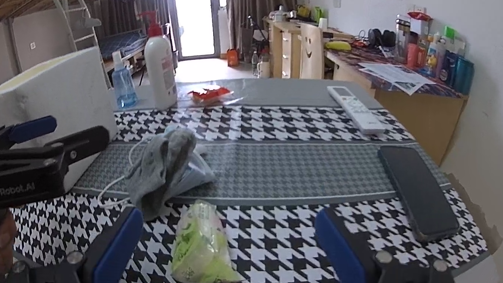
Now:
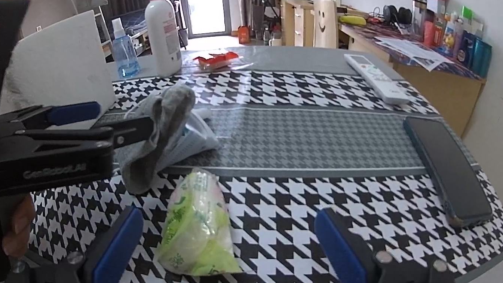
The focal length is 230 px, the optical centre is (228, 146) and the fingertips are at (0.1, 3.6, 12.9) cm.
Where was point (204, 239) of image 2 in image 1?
[210, 255]
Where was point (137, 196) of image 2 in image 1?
[147, 222]
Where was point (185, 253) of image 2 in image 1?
[195, 267]
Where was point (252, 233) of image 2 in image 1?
[245, 251]
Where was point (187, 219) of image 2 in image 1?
[195, 241]
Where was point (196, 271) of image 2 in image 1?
[204, 280]
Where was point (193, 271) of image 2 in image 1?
[202, 281]
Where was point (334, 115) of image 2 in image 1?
[314, 148]
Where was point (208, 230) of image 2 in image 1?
[212, 249]
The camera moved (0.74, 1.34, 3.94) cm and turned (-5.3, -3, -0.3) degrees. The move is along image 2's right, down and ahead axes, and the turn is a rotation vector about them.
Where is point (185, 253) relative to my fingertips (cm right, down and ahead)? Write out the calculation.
Match in image 1: (195, 267)
Lens distortion: significant, but it mostly cancels in the depth
With the camera's turn undone = (195, 267) rotated by (5.3, 3, 0.3) degrees = (208, 240)
Shift in x = 208 - 185 = 23 px
Pixels from centre = 208 - 228 = -20 px
Depth = (focal length * move right - pixels from centre * move ahead) / shift = (230 * 0.74 - (-20) * 3.94) / 23 = (170.2 - (-78.8)) / 23 = 249 / 23 = 10.8 cm
Right of the camera ~ -2.2 cm
Down from the camera ~ 5.5 cm
From the fingertips = (right, down, depth) - fingertips = (-2.2, 5.5, 10.8) - (0.1, 3.6, 12.9) = (-2.3, 1.9, -2.1) cm
Between the fingers? maybe
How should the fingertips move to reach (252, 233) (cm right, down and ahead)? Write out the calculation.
Match in image 1: (245, 251)
Lens distortion: small
With the camera's turn undone = (245, 251) rotated by (5.3, 3, 0.3) degrees = (256, 227)
Shift in y = 227 - 233 = -6 px, too small to triangulate
Depth by eye ~ 15.0 cm
Right of the camera ~ 1.7 cm
Down from the camera ~ 6.0 cm
From the fingertips = (right, down, depth) - fingertips = (1.7, 6.0, 15.0) - (0.1, 3.6, 12.9) = (1.6, 2.4, 2.1) cm
Between the fingers? no
